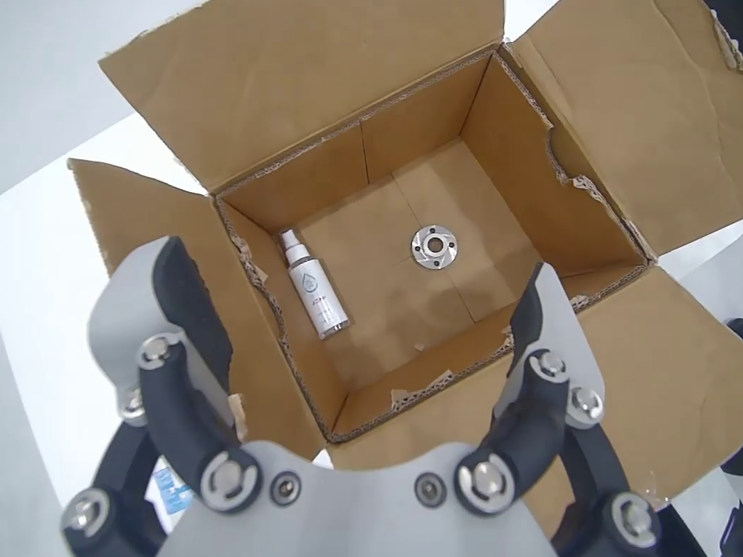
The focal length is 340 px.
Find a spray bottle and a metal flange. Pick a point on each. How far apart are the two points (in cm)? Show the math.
Spray bottle: pixel (317, 298), depth ~ 39.2 cm
Metal flange: pixel (434, 247), depth ~ 42.7 cm
Difference across the image ~ 15.4 cm
Depth difference = 42.7 - 39.2 = 3.5 cm
Straight-line distance = sqrt(difference across the image**2 + depth difference**2) = sqrt(15.4**2 + 3.5**2) = 15.8 cm
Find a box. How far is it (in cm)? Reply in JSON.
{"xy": [317, 57], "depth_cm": 25.8}
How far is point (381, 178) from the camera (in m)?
0.46
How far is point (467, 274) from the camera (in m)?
0.43
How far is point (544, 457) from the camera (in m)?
0.07
